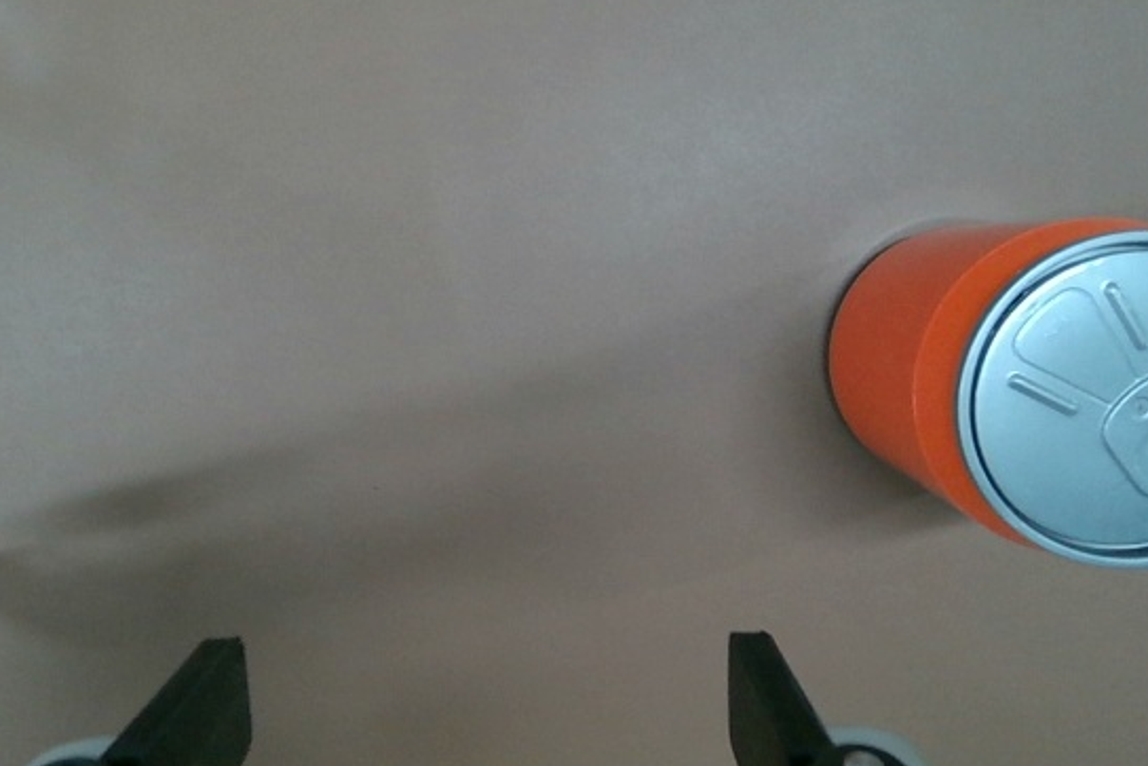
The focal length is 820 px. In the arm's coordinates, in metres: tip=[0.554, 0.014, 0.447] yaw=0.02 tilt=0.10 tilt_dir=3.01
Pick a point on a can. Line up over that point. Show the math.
Can: pixel (1024, 366)
Going straight down, the gripper lands at: (582, 367)
Error right in the picture: about 0.224 m
Error up in the picture: about 0.024 m
Picture right, in the arm's axes = (cos(yaw), sin(yaw)) = (cos(0.02), sin(0.02)) = (1.000, 0.020)
Picture up, in the arm's axes = (-sin(yaw), cos(yaw)) = (-0.020, 1.000)
Move = error right * picture right + error up * picture up = 0.224 * (1.000, 0.020) + 0.024 * (-0.020, 1.000) = (0.224, 0.028) m
Target = tip + move = (0.554, 0.014) + (0.224, 0.028) = (0.778, 0.042) m
Length of the move = sqrt(0.224^2 + 0.028^2) = 0.226 m
Lined up to begin with (within 0.02 m)? 0.226 >= 0.02, so no
